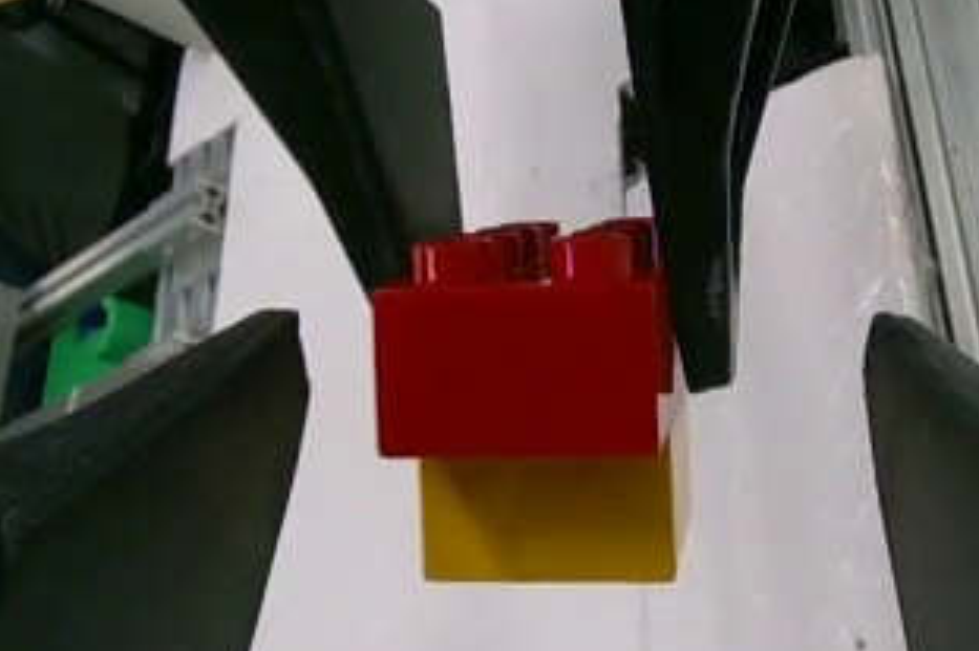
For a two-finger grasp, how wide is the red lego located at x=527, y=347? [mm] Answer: 33
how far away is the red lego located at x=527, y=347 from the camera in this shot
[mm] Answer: 135
